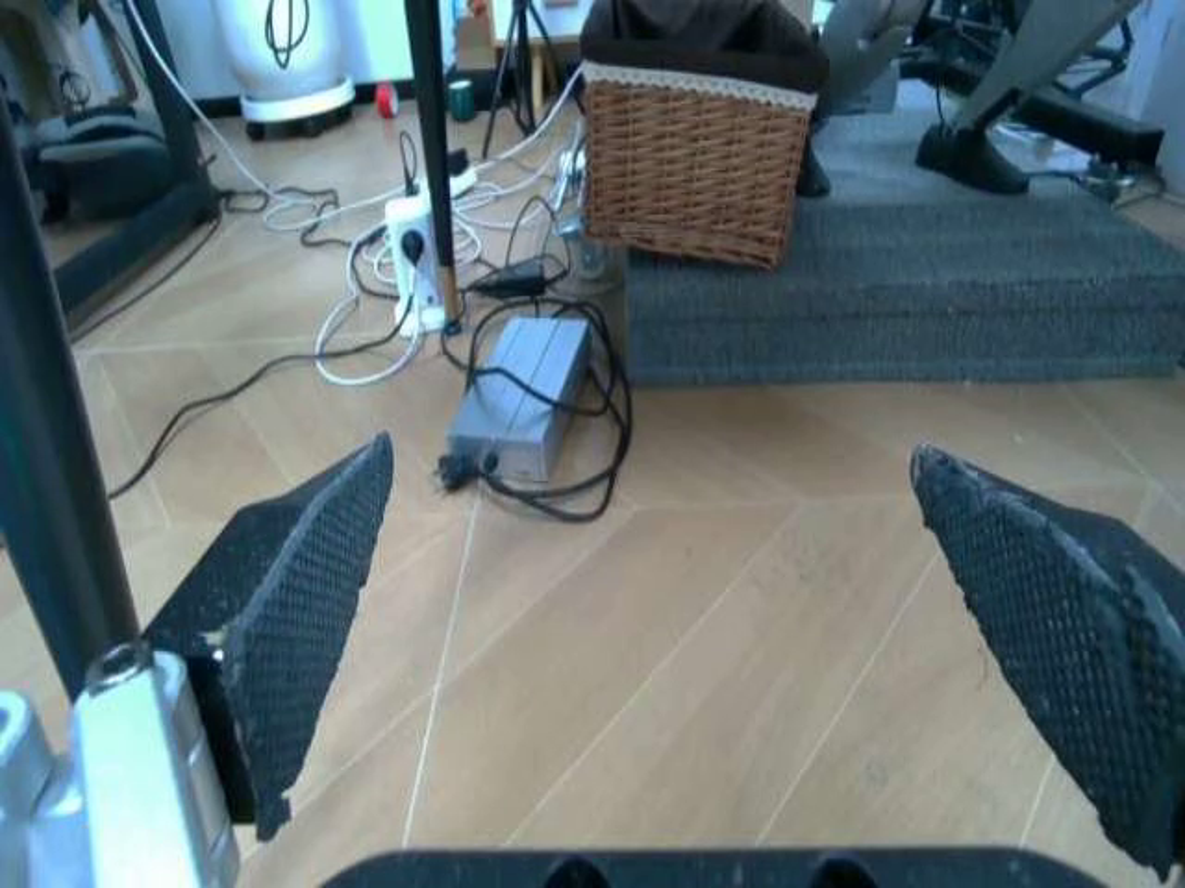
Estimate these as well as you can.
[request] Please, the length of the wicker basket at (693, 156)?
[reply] Estimated 28.6 centimeters.
